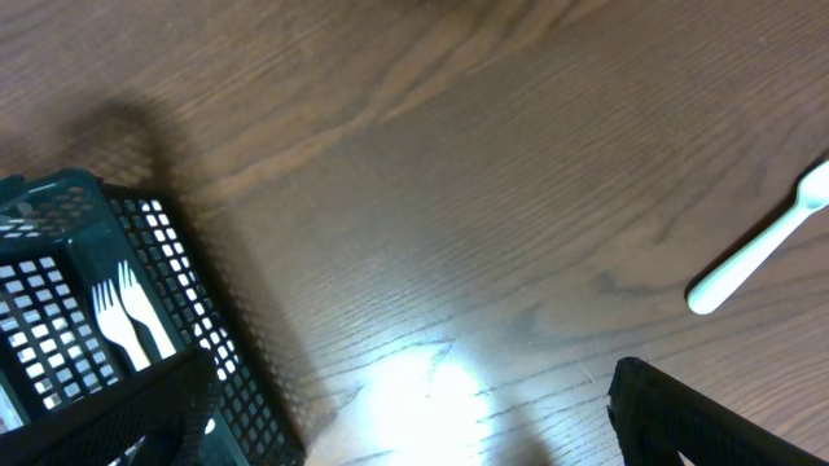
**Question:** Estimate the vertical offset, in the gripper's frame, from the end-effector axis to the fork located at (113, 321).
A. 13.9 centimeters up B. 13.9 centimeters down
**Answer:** B.

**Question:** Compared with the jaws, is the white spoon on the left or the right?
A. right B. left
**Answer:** A.

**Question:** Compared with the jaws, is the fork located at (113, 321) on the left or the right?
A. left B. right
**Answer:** A.

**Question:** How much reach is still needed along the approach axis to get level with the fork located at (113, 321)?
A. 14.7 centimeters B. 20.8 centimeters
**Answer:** B.

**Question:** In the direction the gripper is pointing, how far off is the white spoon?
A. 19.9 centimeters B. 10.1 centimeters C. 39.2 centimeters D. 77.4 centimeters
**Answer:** A.

